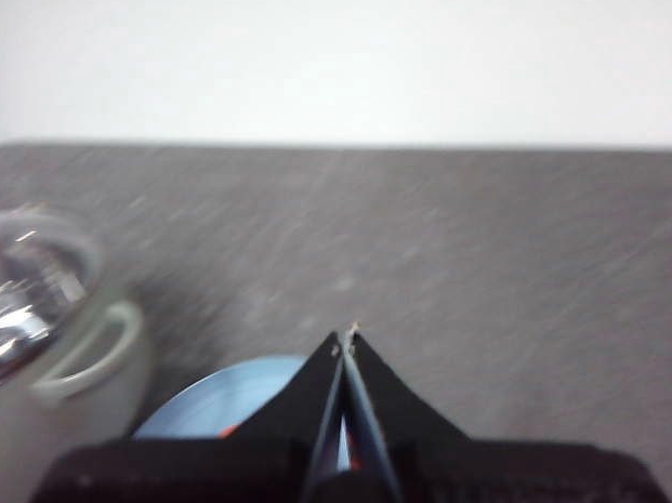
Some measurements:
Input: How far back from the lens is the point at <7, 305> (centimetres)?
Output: 43.4 cm
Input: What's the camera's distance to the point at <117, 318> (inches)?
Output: 13.3 in
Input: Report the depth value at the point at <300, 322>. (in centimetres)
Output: 47.6 cm
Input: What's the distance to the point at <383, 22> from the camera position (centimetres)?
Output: 67.6 cm
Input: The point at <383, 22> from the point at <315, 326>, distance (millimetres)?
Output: 449 mm
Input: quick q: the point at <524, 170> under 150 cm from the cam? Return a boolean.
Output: true
